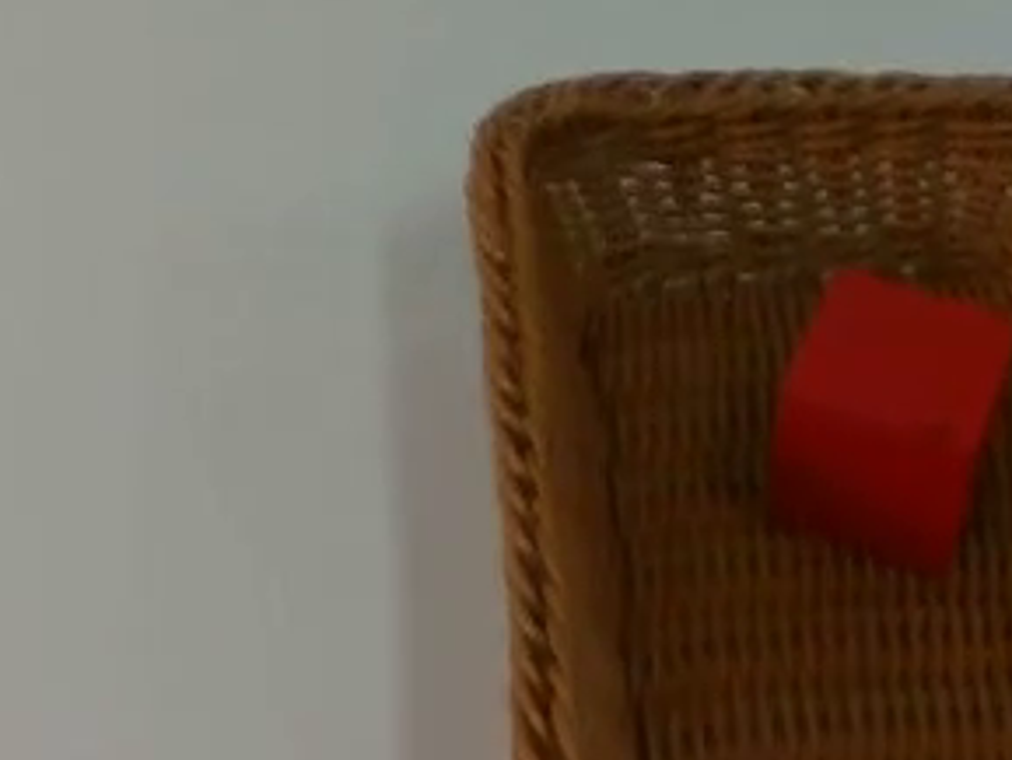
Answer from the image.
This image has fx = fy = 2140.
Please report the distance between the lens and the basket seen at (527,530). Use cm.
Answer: Around 47 centimeters.
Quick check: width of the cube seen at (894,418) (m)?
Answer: Around 0.05 meters.
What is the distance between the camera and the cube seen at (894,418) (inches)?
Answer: Around 20 inches.
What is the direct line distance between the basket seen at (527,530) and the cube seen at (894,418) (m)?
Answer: Around 0.09 meters.
